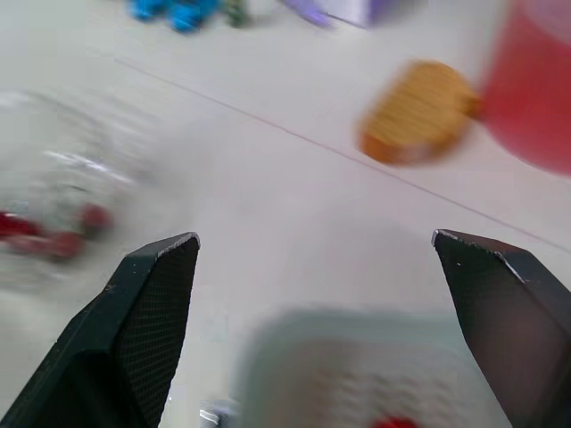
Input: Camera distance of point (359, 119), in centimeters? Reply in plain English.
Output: 35.1 centimeters or so.
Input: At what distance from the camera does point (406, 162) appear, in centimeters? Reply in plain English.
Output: 30.4 centimeters, roughly.
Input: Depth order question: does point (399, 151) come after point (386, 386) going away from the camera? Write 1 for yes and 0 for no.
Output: 1
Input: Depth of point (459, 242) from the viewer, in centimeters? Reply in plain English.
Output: Close to 8.9 centimeters.
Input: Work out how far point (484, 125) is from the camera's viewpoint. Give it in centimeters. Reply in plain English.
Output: Estimated at 30.8 centimeters.
